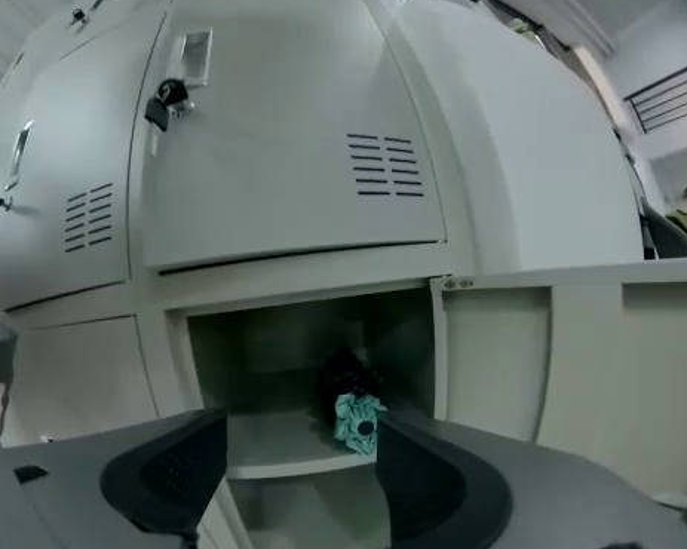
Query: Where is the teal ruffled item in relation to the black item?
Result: The teal ruffled item is in front of the black item, inside the open locker.
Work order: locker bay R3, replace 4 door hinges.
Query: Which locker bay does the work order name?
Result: Bay R3
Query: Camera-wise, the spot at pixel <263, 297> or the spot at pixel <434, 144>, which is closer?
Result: the spot at pixel <263, 297>
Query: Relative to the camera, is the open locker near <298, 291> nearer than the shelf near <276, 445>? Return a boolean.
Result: true
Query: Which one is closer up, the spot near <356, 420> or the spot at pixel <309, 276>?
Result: the spot at pixel <309, 276>
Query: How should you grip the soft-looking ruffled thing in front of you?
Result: Gently, without snagging its folds
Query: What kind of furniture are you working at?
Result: A bank of pale metal lockers
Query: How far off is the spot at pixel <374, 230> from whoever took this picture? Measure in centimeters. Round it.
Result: 19 cm
